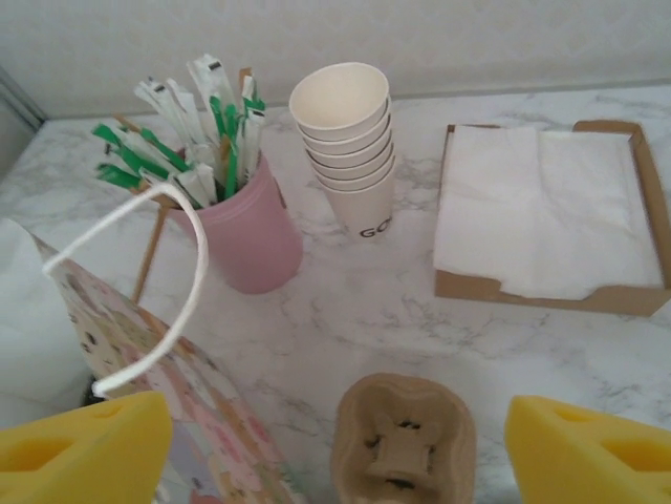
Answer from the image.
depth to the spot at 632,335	390 millimeters
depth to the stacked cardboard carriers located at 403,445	345 millimeters
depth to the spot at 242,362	449 millimeters
